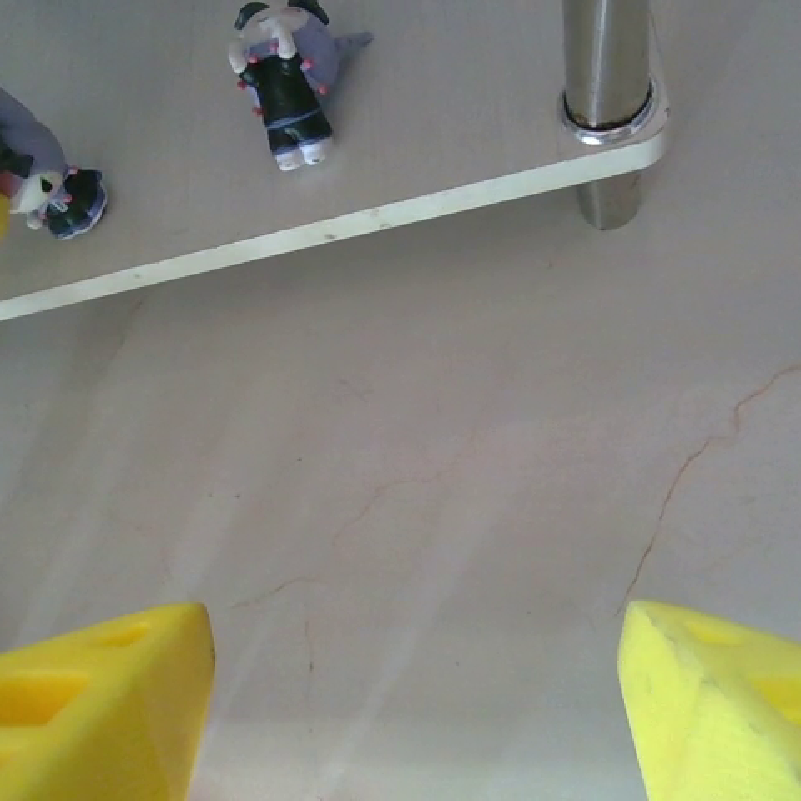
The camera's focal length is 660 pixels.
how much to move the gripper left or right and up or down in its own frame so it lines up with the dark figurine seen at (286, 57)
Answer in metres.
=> It's 0.043 metres left and 0.077 metres up in the gripper's frame.
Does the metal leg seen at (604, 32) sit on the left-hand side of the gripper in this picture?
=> no
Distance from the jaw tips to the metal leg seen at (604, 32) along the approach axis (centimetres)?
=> Roughly 13.4 centimetres ahead of the tips.
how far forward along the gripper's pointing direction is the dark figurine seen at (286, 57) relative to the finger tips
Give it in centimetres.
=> About 17.5 centimetres.
